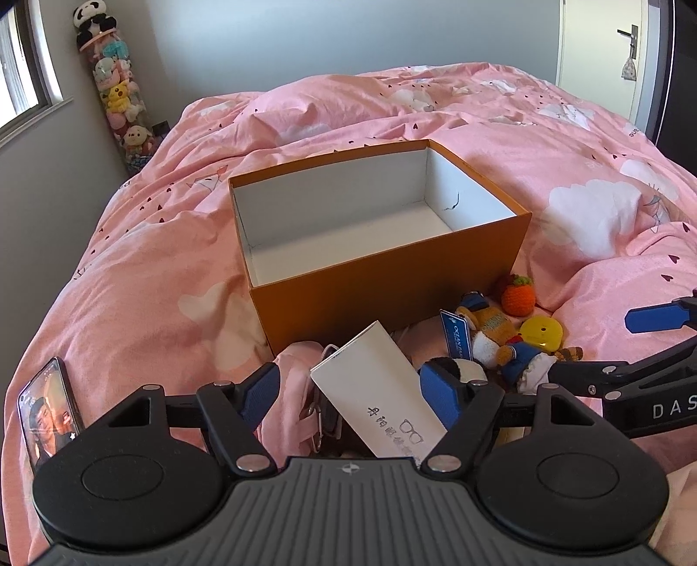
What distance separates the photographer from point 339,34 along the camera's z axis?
1537 mm

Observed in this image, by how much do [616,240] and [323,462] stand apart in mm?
423

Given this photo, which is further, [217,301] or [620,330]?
[217,301]

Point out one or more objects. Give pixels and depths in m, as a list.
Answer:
- pink duvet (566, 183): 0.343 m
- orange box (392, 278): 0.287 m

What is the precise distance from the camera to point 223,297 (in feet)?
1.13

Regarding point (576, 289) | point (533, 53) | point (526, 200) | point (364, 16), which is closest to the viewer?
point (576, 289)

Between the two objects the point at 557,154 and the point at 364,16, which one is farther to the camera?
the point at 364,16

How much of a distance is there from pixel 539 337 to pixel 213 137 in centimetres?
78.0

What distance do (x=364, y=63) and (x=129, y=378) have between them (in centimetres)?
215.7

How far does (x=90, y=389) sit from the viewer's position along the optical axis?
0.18m

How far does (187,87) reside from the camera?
62.58 inches

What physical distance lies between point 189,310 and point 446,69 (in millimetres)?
1339

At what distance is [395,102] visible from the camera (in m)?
0.72

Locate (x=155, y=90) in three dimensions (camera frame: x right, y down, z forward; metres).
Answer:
(-1.258, -1.302, 1.527)

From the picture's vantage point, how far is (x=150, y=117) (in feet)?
5.41

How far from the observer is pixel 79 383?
0.588 ft

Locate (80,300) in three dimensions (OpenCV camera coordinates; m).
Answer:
(-0.259, 0.009, 0.234)

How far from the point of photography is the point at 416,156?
44.8cm
